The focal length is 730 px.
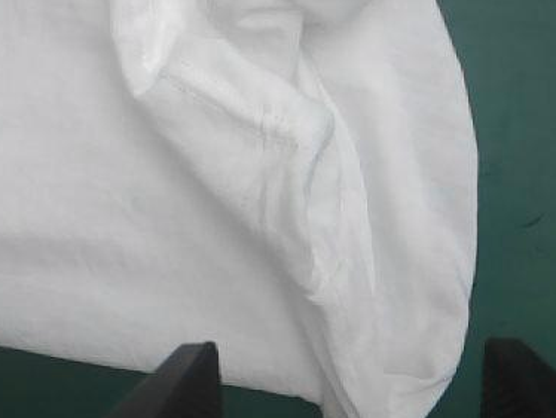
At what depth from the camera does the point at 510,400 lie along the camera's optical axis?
10.0cm

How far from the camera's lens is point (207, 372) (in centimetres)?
11.2

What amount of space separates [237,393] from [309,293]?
65 millimetres

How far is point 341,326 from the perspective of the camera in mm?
229

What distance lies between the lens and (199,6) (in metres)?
0.25

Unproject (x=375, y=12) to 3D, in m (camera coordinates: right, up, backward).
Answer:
(0.032, 0.065, -0.243)

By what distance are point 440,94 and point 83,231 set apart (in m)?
0.13

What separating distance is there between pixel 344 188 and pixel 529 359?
14.2 cm

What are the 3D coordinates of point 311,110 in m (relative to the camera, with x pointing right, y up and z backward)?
(0.010, 0.031, -0.229)

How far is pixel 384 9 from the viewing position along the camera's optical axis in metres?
0.24

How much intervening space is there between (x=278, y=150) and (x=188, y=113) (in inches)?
1.28

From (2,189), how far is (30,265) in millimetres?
29

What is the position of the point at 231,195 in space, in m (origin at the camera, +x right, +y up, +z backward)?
(-0.015, 0.004, -0.238)

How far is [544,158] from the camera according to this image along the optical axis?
0.25 meters

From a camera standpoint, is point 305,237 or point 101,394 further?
point 101,394

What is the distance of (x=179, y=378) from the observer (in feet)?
0.34

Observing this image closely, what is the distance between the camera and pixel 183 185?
0.857 feet

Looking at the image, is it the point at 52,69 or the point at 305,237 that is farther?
the point at 52,69

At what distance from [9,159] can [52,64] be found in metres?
0.04

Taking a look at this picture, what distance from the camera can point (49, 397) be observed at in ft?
0.92
